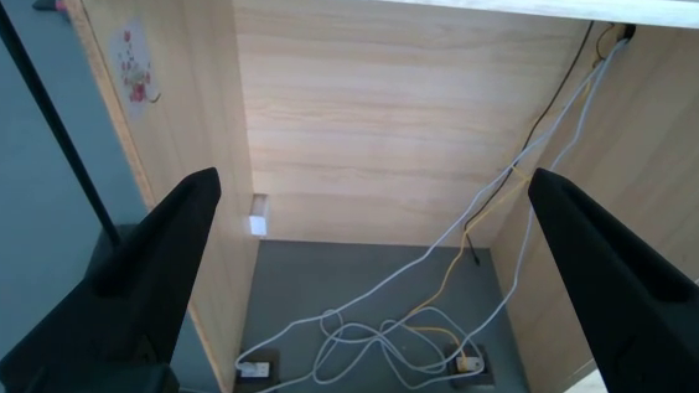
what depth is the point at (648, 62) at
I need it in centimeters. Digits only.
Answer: 72.2
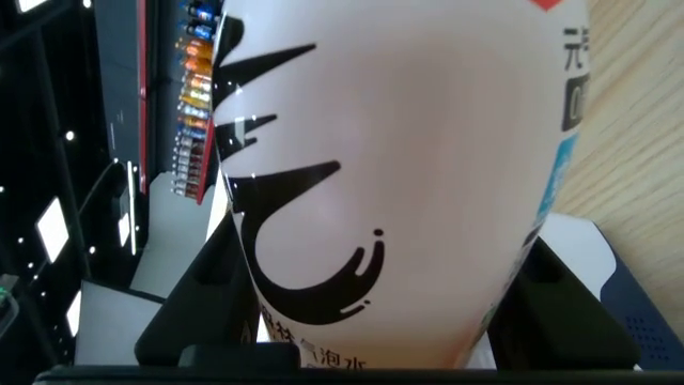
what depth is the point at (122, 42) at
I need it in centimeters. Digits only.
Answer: 185.1
